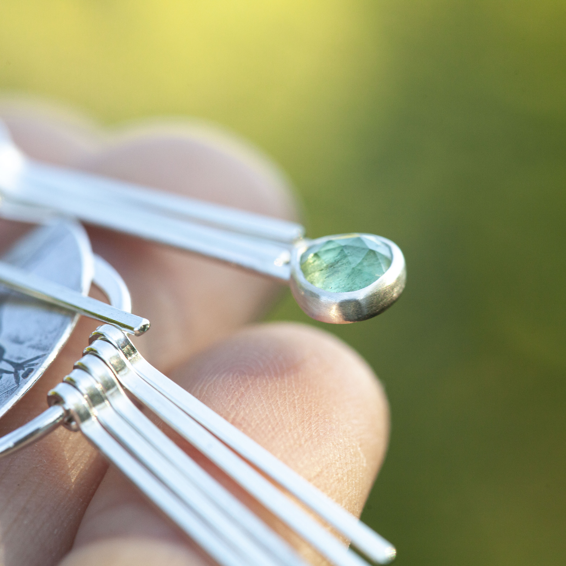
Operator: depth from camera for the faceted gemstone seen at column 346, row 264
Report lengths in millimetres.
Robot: 60 millimetres.
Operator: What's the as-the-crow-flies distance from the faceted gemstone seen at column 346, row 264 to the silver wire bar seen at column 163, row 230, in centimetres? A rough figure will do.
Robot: approx 2 centimetres
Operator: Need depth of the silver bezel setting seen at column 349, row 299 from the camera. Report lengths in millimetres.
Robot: The depth is 58 millimetres.
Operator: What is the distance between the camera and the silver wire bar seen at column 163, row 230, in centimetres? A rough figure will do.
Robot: I'd estimate 7 centimetres.
